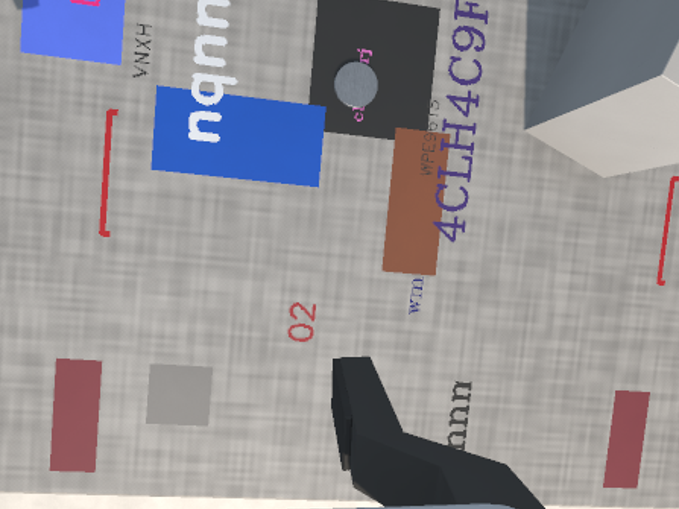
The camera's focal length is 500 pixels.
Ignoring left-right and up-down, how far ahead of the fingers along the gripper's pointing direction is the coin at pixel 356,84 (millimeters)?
180 millimeters

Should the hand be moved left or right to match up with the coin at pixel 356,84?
right

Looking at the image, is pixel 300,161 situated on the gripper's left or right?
right

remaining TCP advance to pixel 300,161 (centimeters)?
16.2 centimeters

